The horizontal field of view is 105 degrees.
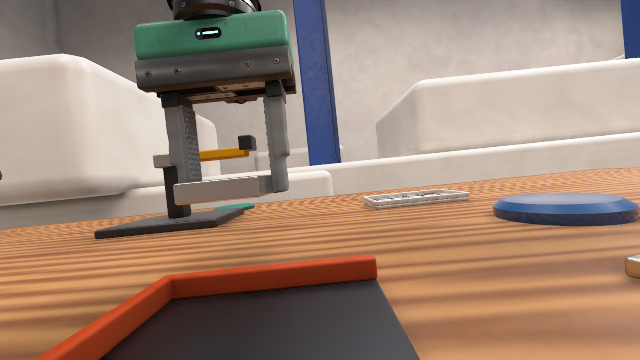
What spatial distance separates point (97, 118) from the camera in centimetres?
116.9

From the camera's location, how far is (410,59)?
232.60 inches

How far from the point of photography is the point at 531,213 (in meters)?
0.238

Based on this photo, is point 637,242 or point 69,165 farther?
point 69,165

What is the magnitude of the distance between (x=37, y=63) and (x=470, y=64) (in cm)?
715.1

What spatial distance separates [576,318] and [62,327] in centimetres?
24.0

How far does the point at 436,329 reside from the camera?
3.94 inches

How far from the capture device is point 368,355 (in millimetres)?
83

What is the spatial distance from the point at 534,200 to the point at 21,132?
174.9 centimetres

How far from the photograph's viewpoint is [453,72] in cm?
591.1

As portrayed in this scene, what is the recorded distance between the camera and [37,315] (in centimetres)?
14.9

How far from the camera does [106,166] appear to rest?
1.187 m

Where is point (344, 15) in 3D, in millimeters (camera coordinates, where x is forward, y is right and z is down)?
(5895, 579, -3884)

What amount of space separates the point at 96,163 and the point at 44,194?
0.258 metres

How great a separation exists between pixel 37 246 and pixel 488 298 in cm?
59.9

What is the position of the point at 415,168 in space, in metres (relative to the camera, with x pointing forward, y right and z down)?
(1.802, 0.689, -0.083)

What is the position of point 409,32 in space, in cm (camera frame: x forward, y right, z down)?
(589.9, 211.5, -348.5)

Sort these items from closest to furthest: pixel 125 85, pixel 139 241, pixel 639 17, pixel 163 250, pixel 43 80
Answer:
1. pixel 163 250
2. pixel 139 241
3. pixel 43 80
4. pixel 125 85
5. pixel 639 17

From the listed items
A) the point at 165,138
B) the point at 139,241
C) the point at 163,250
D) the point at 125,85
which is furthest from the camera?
the point at 165,138

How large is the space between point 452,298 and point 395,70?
6.598 m

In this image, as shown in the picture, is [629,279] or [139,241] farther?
[139,241]

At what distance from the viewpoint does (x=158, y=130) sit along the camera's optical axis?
1.606 meters

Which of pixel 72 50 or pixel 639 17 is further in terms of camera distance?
pixel 72 50
